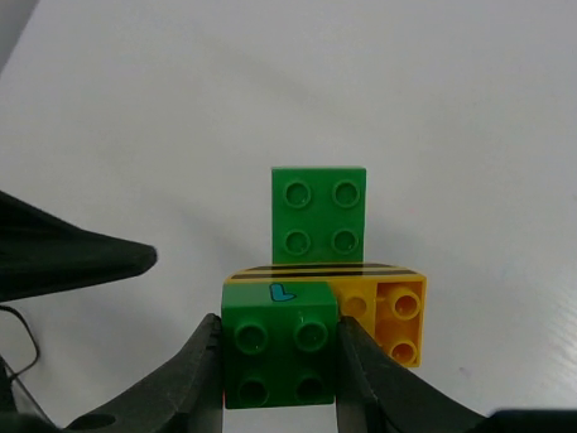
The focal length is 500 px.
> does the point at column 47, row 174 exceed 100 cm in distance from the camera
No
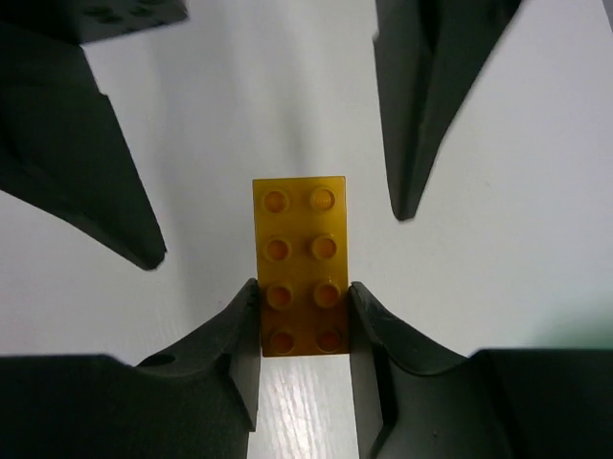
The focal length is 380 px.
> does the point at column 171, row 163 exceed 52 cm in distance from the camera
No
